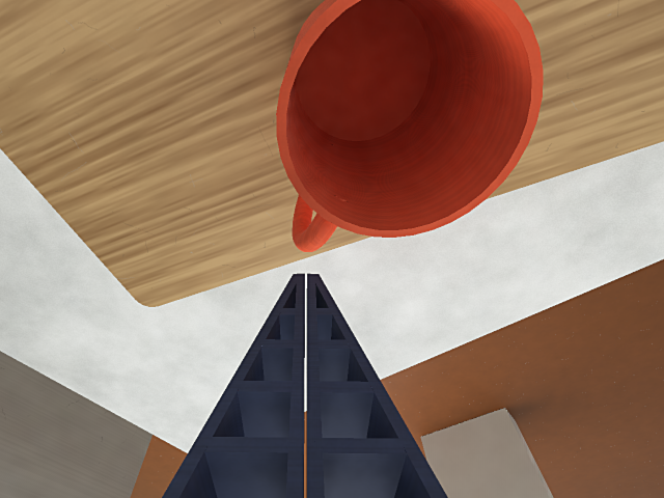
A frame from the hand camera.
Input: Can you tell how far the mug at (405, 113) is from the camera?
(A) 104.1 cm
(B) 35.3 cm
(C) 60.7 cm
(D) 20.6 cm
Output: D
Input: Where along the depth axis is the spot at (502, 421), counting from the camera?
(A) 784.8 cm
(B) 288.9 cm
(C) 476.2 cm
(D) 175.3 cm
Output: D
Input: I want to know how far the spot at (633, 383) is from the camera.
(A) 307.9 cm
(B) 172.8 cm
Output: B
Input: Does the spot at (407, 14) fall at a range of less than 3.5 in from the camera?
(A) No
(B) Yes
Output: A
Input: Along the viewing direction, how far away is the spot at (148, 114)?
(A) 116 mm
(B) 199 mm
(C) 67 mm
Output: B
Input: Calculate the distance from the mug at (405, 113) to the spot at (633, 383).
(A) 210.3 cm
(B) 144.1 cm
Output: A
